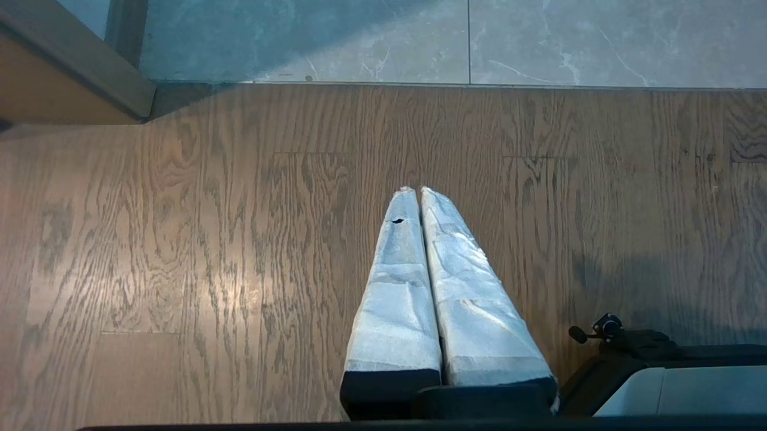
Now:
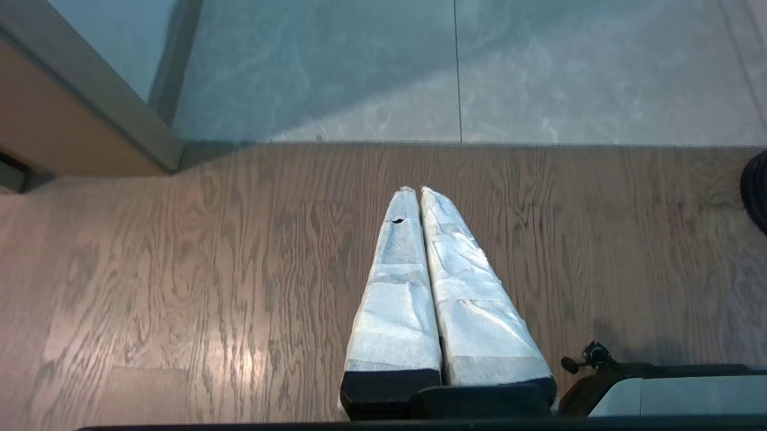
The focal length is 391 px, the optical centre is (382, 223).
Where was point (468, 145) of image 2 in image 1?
[478, 86]
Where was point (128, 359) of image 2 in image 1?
[116, 323]
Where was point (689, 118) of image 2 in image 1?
[733, 54]
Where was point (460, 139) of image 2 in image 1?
[469, 79]
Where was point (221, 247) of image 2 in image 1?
[205, 204]
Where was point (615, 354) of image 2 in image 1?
[624, 319]
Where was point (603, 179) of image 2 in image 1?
[627, 127]
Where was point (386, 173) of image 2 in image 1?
[384, 120]
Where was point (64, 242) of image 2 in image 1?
[32, 199]
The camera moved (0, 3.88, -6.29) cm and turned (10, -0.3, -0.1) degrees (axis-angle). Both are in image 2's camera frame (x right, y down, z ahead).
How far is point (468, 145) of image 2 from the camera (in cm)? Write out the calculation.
Same point in image 1: (478, 86)
Lens distortion: small
With the camera's turn undone = (478, 86) rotated by (-10, 0.3, 0.1) degrees = (476, 159)
Disparity in y = 159 − 145 = 14 px
Pixels from centre = 159 − 223 = -64 px
Depth = (focal length × move down − pixels from centre × move ahead) / disparity = (391 × 3.88 − (-64) × (-6.29)) / 14 = (1517.08 − 402.56) / 14 = 1114.52 / 14 = 79.6 cm
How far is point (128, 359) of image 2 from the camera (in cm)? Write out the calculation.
Same point in image 1: (116, 323)
Lens distortion: small
With the camera's turn undone = (116, 323) rotated by (-10, 0.3, 0.1) degrees = (102, 399)
Disparity in y = 399 − 359 = 40 px
Pixels from centre = 399 − 223 = 176 px
Depth = (focal length × move down − pixels from centre × move ahead) / disparity = (391 × 3.88 − 176 × (-6.29)) / 40 = (1517.08 − (-1107.04)) / 40 = 2624.12 / 40 = 65.6 cm
